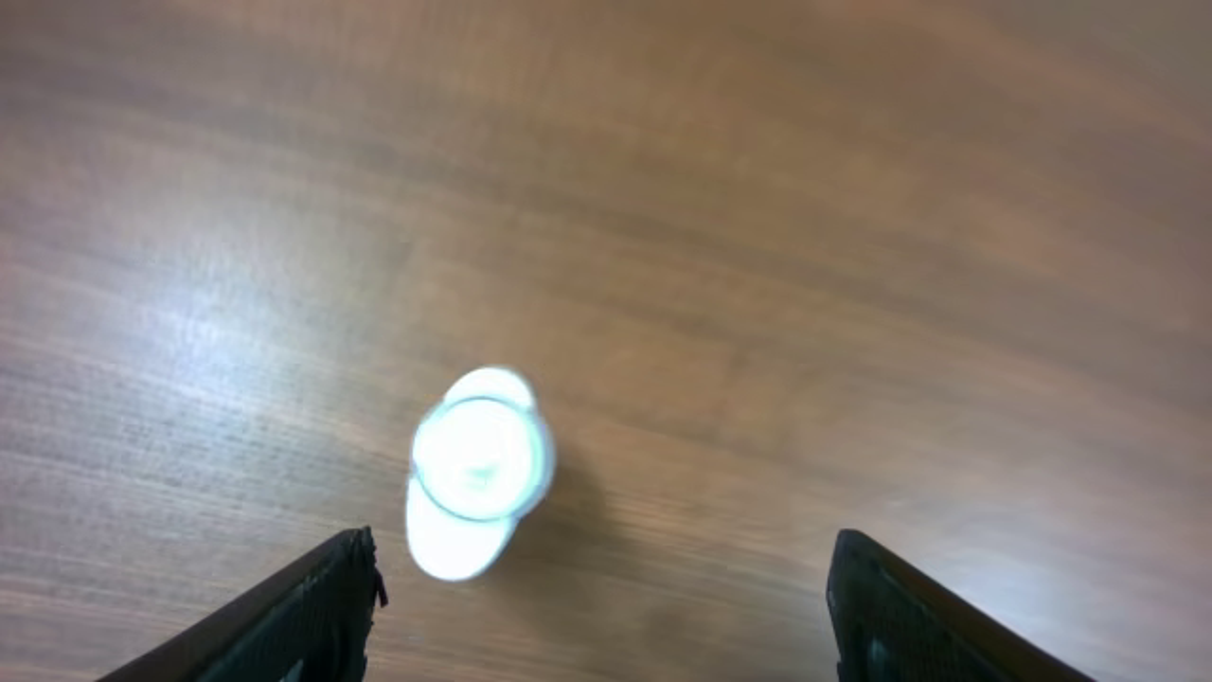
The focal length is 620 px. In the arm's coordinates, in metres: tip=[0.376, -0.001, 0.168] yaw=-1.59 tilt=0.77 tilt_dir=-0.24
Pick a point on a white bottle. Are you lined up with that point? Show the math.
White bottle: pixel (481, 472)
Where the gripper would land, going straight down: (516, 538)
Offset right in the picture ≈ -0.018 m
Offset up in the picture ≈ 0.018 m
Picture right, in the arm's axes = (cos(yaw), sin(yaw)) = (cos(-1.59), sin(-1.59)) = (-0.019, -1.000)
Picture up, in the arm's axes = (-sin(yaw), cos(yaw)) = (1.000, -0.019)
Move = offset right × picture right + offset up × picture up = -0.018 × (-0.019, -1.000) + 0.018 × (1.000, -0.019) = (0.018, 0.018) m
Goal = tip + move = (0.376, -0.001) + (0.018, 0.018) = (0.394, 0.017) m
Distance to move = √(0.018² + 0.018²) = 0.025 m
Lined up (within 0.02 m)? 0.025 ≥ 0.02, so no
